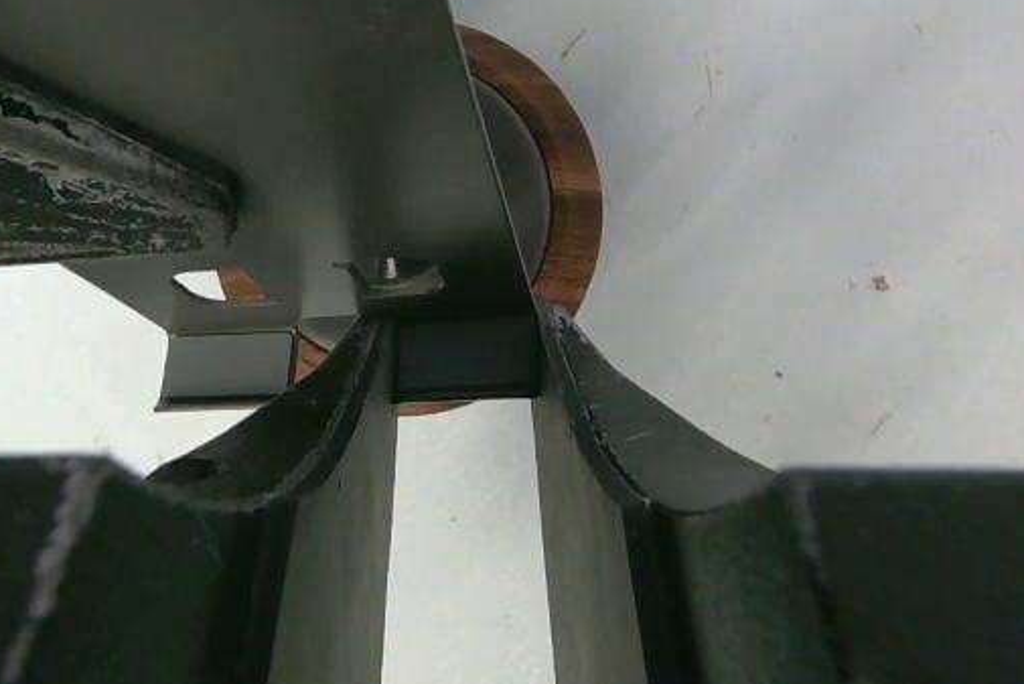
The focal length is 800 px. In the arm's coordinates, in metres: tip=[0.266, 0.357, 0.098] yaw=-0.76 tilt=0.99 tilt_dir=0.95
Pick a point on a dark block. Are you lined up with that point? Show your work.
Dark block: at (465, 356)
Going straight down, the gripper lands at: (467, 323)
Offset right in the image: about 0.002 m
Offset up in the image: about -0.005 m
Image right, in the arm's axes = (cos(yaw), sin(yaw)) = (cos(-0.76), sin(-0.76)) = (0.725, -0.689)
Image up, in the arm's axes = (-sin(yaw), cos(yaw)) = (0.689, 0.725)
Move = offset right * image right + offset up * image up = 0.002 * (0.725, -0.689) + (-0.005) * (0.689, 0.725) = (-0.002, -0.005) m
Goal = tip + move = (0.266, 0.357) + (-0.002, -0.005) = (0.264, 0.352) m
Distance to move = sqrt((-0.002)^2 + (-0.005)^2) = 0.005 m
Lined up (within 0.02 m)? 0.005 < 0.02, so yes
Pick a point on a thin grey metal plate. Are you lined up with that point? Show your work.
Thin grey metal plate: at (220, 5)
Going straight down, the gripper lands at: (467, 323)
Offset right in the image: about -0.005 m
Offset up in the image: about 0.031 m
Image right, in the arm's axes = (cos(yaw), sin(yaw)) = (cos(-0.76), sin(-0.76)) = (0.725, -0.689)
Image up, in the arm's axes = (-sin(yaw), cos(yaw)) = (0.689, 0.725)
Move = offset right * image right + offset up * image up = -0.005 * (0.725, -0.689) + 0.031 * (0.689, 0.725) = (0.018, 0.026) m
Goal = tip + move = (0.266, 0.357) + (0.018, 0.026) = (0.284, 0.383) m
Distance to move = sqrt(0.018^2 + 0.026^2) = 0.032 m
Lined up (within 0.02 m)? 0.032 >= 0.02, so no
